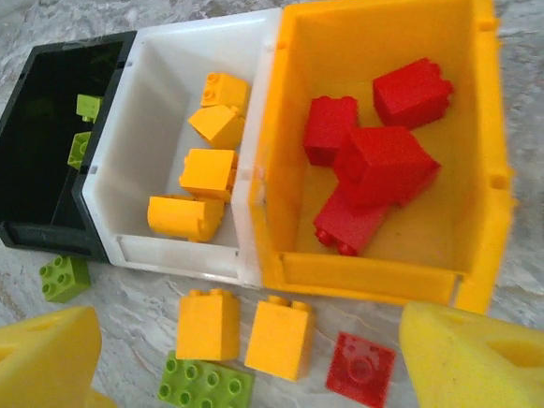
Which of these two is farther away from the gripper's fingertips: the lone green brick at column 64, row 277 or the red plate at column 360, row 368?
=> the lone green brick
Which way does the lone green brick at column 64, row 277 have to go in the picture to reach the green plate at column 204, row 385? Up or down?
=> down
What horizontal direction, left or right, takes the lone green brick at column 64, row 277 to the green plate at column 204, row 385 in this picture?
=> right
